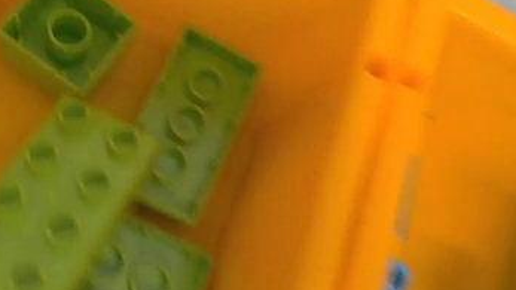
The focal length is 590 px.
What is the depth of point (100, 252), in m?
0.173
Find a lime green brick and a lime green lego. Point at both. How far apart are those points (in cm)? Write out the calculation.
Lime green brick: at (17, 262), depth ~ 15.5 cm
Lime green lego: at (67, 33), depth ~ 18.4 cm
Difference in the image plane ~ 7.0 cm
Depth difference = 18.4 - 15.5 = 2.9 cm
Straight-line distance = sqrt(difference in the image plane**2 + depth difference**2) = sqrt(7.0**2 + 2.9**2) = 7.6 cm
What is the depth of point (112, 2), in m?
0.195
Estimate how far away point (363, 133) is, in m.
0.145
